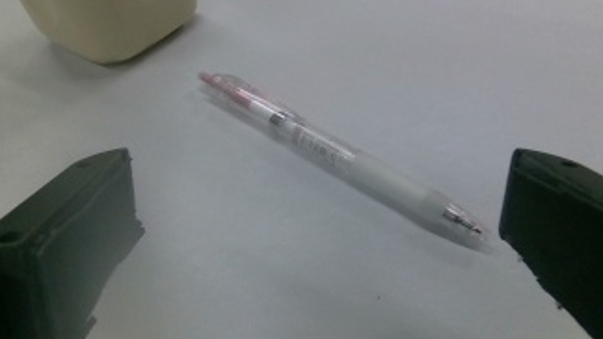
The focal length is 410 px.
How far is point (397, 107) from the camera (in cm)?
19.4
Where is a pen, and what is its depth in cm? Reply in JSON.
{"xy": [425, 205], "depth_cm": 14.8}
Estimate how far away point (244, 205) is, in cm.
16.1
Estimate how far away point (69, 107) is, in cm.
20.9
